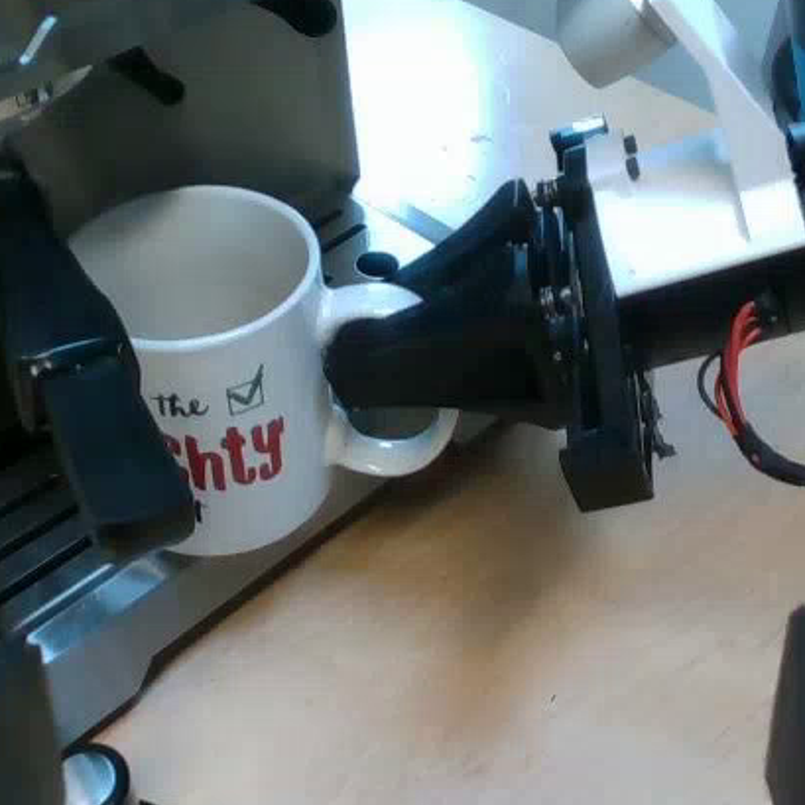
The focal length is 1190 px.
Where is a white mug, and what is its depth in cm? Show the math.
Position in the image: (207, 268)
Edges: (216, 187), (322, 502)
Span in the image = sqrt((322 - 216)^2 + (502 - 187)^2) = 332 px
Physical span: about 11.0 cm
Distance from the camera = focal length * physical span / span in the image = 1190 * 11.0 / 332 = 39.4 cm
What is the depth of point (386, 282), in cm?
36.8
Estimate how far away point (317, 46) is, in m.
0.50
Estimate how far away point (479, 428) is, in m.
0.50
